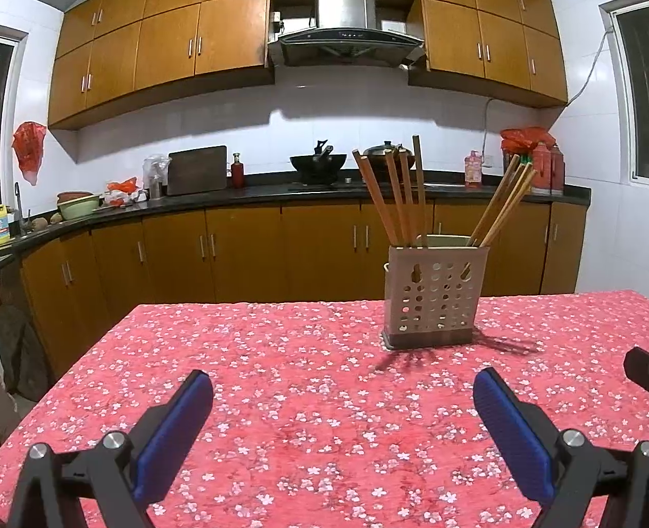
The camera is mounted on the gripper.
- depth reading for pixel (x=132, y=338): 1.5 feet
- the utensil holder z distance from camera: 1.3 feet
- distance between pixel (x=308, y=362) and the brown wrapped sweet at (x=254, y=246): Not found
- the tabletop at (x=294, y=413) z-depth: 1.0 feet
